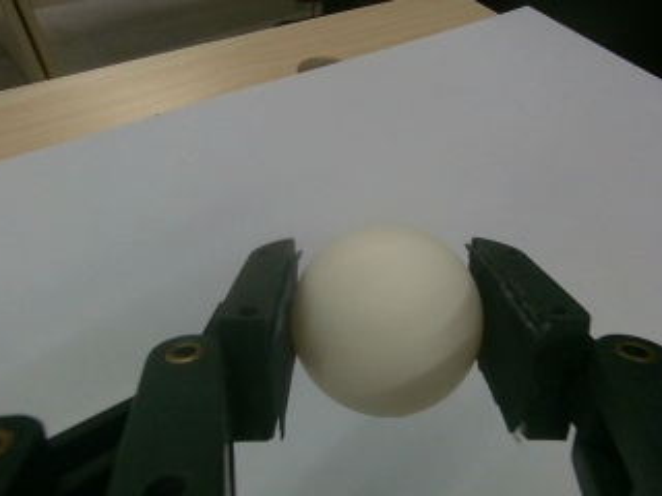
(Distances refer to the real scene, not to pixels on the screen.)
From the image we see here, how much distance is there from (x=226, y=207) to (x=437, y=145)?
0.486ft

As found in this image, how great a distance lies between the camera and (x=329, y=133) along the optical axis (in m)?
0.30

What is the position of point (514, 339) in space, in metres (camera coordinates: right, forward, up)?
(0.030, 0.074, -0.015)

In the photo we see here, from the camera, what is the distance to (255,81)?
359 millimetres

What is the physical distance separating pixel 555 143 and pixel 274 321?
0.31 meters

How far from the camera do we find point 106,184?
0.808 feet

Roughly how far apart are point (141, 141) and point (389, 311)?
0.790 feet

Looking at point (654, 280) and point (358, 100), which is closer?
point (654, 280)

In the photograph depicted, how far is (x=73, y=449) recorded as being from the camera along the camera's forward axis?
6.3cm

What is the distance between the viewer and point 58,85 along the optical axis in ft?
1.06

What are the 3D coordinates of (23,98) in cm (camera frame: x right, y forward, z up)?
(-21.2, 31.2, 10.4)

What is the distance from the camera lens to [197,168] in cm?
26.2

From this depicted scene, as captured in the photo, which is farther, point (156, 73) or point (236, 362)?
point (156, 73)

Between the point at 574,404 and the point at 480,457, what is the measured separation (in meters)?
0.13

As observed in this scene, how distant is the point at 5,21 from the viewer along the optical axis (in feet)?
3.87

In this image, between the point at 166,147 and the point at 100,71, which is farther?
the point at 100,71

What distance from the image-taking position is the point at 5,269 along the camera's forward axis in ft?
0.68

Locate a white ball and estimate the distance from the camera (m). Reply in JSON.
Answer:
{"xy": [387, 319], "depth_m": 0.078}
